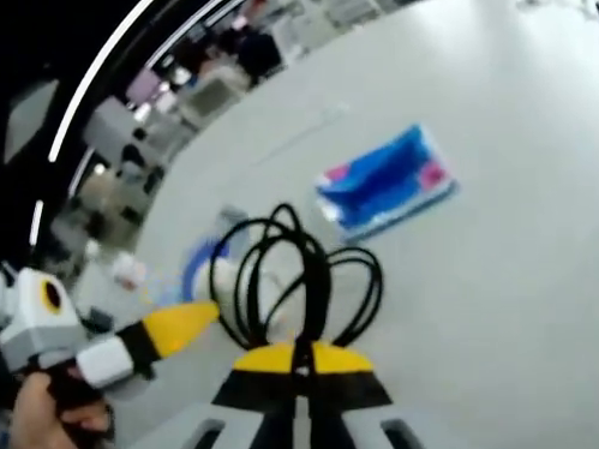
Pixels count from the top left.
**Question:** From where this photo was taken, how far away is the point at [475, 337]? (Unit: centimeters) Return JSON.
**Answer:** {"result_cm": 13.7}

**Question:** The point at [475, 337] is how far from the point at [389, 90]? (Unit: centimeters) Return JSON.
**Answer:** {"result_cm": 38.4}

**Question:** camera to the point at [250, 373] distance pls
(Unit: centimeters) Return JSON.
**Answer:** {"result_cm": 7.5}

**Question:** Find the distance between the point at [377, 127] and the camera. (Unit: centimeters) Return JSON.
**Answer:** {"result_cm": 33.1}

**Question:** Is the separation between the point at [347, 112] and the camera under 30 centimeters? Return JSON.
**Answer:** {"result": false}

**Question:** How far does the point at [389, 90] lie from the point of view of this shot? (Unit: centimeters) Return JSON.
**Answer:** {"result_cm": 36.8}

